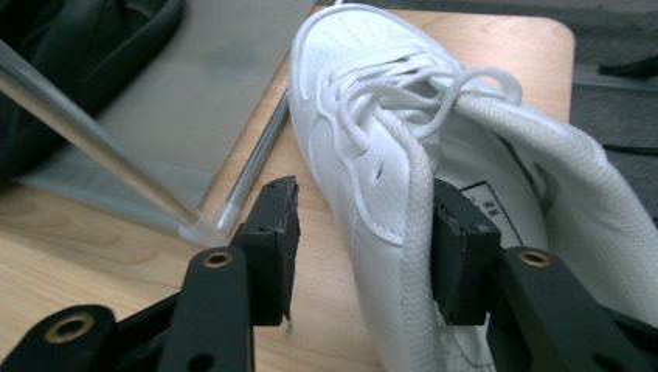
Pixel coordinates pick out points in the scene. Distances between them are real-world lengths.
How far is the spot at column 627, row 41 away from the spot at column 225, row 200?
135 centimetres
From where the camera is, is the spot at column 318, row 303 the more distant one compared to the spot at column 39, row 37?
No
How far is the spot at column 58, row 127 located from the spot at column 39, row 37?
28 centimetres
